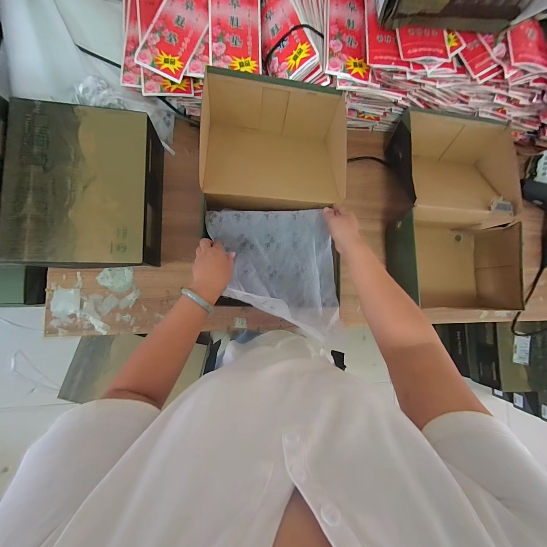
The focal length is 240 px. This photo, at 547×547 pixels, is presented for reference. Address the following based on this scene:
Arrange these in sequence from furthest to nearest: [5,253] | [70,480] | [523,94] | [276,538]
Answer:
[523,94] → [5,253] → [70,480] → [276,538]

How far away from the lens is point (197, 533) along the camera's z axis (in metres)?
0.148

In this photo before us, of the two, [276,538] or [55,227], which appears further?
[55,227]

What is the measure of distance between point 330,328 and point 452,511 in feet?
1.184

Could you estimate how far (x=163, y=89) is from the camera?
58.6cm

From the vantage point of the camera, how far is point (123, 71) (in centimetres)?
58.7

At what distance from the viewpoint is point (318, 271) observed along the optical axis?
559mm

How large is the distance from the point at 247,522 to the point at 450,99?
92.1cm

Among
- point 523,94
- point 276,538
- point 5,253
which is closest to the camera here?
point 276,538

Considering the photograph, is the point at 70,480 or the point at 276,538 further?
the point at 70,480

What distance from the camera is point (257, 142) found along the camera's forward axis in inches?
26.04

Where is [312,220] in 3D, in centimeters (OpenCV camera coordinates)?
(8.9, -12.3, 54.9)

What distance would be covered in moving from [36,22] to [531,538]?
1.109 meters

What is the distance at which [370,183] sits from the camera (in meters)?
0.754

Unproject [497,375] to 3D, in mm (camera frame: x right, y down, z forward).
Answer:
(947, 433, 1014)

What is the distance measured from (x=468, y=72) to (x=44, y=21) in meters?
0.995

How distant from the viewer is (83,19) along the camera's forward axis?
0.578 meters

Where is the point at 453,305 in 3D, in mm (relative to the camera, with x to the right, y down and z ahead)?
(566, 100, 752)

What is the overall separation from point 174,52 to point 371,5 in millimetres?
461

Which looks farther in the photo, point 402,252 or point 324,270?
point 402,252

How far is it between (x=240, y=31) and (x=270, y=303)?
0.634m

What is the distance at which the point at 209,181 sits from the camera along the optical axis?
550 mm

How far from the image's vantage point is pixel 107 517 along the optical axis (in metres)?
0.157
